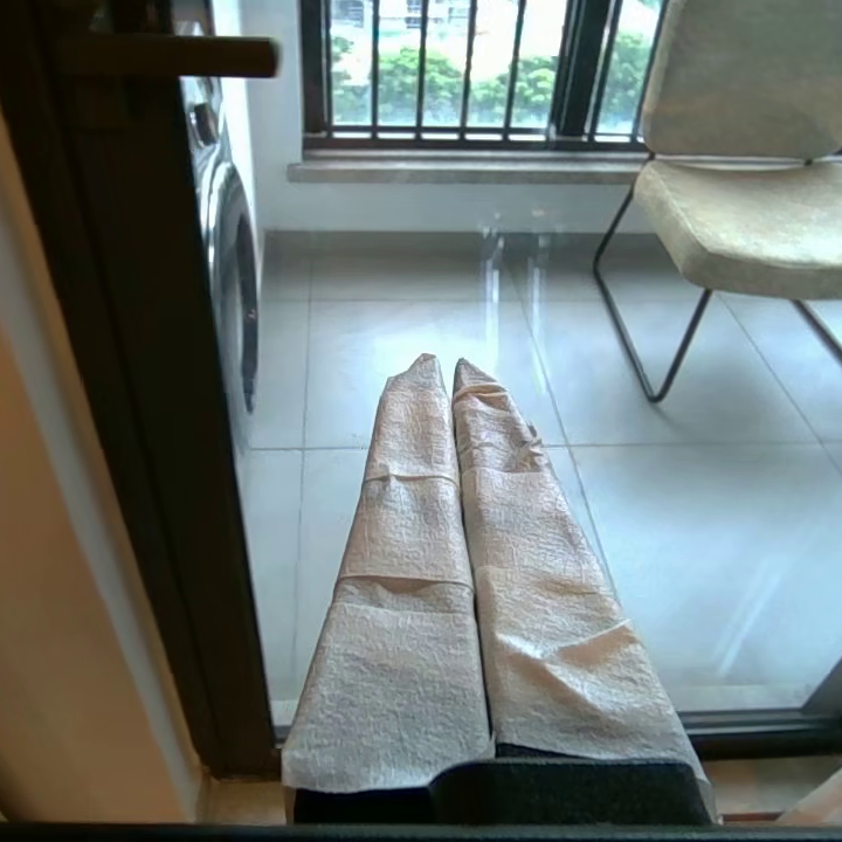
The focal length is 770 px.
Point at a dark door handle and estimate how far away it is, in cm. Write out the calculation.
Location: (172, 56)
Endpoints: (56, 52), (279, 59)
Size in the image = sqrt((279 - 56)^2 + (59 - 52)^2) = 223 px
Actual size ≈ 12.2 cm
Depth = focal length * actual size / size in the image = 770 * 12.2 / 223 = 42.1 cm
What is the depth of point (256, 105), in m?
1.79
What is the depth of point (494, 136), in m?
2.00
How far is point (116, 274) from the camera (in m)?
0.55
